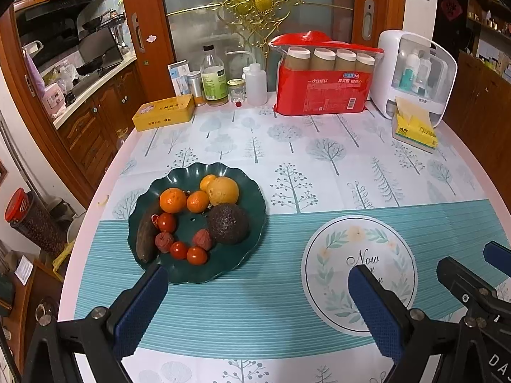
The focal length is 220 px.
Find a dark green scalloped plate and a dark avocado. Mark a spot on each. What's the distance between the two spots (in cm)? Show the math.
Dark green scalloped plate: at (253, 223), depth ~ 34.5 cm
Dark avocado: at (228, 223), depth ~ 30.1 cm
Offset across the image ~ 3.5 cm
Depth offset = 34.5 - 30.1 = 4.4 cm
Distance = sqrt(offset across the image**2 + depth offset**2) = sqrt(3.5**2 + 4.4**2) = 5.6 cm
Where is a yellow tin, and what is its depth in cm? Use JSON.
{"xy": [163, 112], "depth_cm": 55.1}
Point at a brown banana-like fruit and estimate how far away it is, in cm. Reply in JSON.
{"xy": [147, 236], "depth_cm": 31.5}
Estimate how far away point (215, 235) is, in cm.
30.2
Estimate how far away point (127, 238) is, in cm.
32.2
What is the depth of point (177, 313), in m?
0.275
